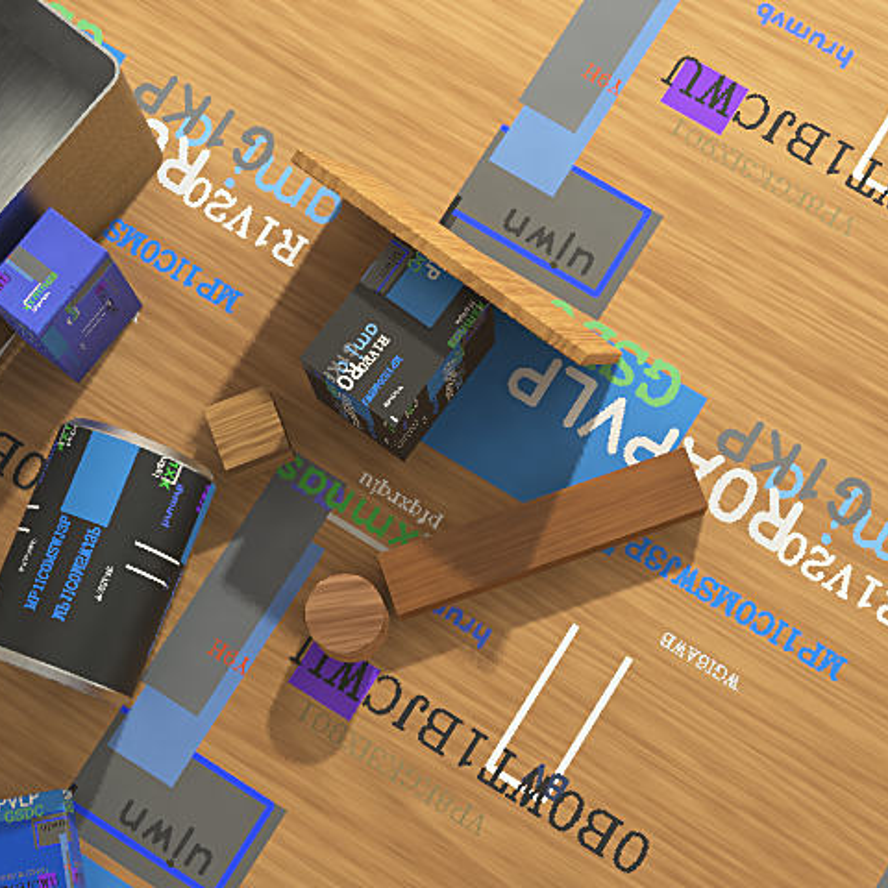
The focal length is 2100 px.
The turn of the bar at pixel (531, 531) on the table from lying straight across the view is 19 degrees.
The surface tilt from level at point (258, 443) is 0 degrees.
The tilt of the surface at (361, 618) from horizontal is 0 degrees.
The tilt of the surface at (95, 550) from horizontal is 11 degrees.
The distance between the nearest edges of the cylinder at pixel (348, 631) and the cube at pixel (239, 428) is 63 millimetres.
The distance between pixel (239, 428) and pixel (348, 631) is 106 millimetres.
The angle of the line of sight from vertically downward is 12 degrees.
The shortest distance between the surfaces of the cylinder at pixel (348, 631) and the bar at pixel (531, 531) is 4 millimetres.
